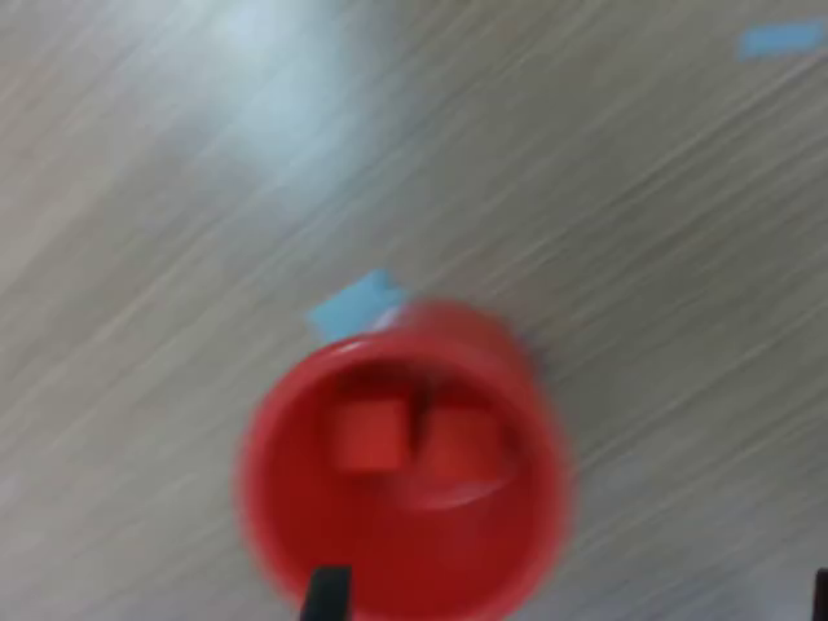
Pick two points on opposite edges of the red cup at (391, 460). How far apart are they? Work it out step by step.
True size ≈ 9.4 cm
Endpoints: (241, 460), (563, 460)
Size in pixels = 563 - 241 = 322 px
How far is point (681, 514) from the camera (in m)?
0.291
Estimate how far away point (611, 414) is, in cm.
28.5
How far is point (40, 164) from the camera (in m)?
0.294
